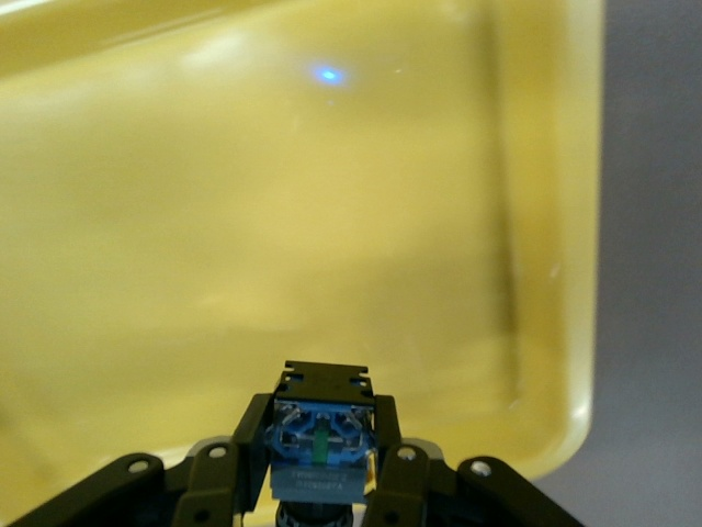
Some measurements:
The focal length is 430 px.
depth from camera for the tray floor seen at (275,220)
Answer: approximately 0.189 metres
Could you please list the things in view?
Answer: There is a yellow tray with a small blue spot of light on it, a black gripper, a clear blue part with a black end, and a grey surface.
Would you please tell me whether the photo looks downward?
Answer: Yes, the photo looks downward.
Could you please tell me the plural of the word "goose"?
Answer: Geese
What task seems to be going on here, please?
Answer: Moving a small part with a gripper
